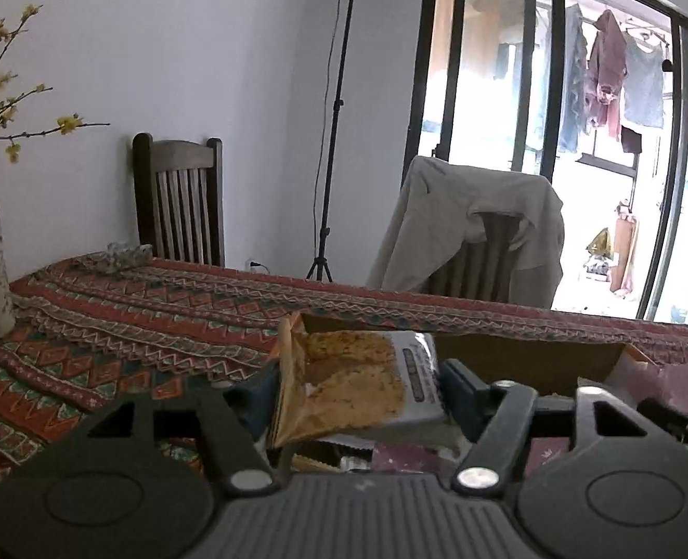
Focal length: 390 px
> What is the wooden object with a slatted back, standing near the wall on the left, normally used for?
It is a chair, normally used for sitting on.
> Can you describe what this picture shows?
A black gripper holds a brown and white packet over an open box of items, with a red patterned cloth, two chairs, a black stand and hanging laundry beyond.
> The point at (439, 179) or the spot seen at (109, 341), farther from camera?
the point at (439, 179)
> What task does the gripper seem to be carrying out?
It seems to be moving a packaged item into or out of an open box.
